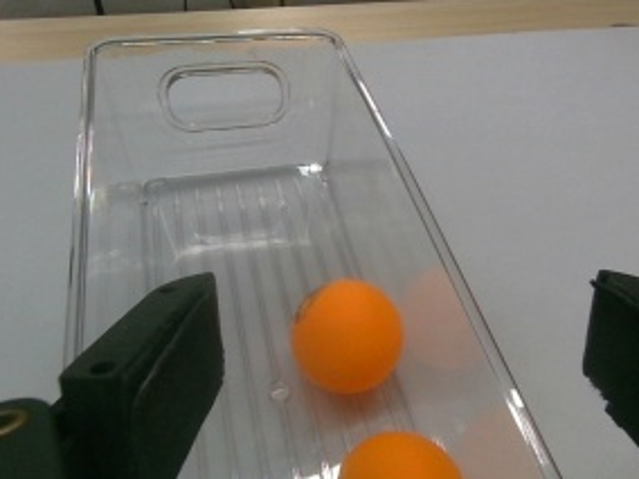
From the image, the width of the orange ball at pixel 347,327 is estimated at 0.039 metres.
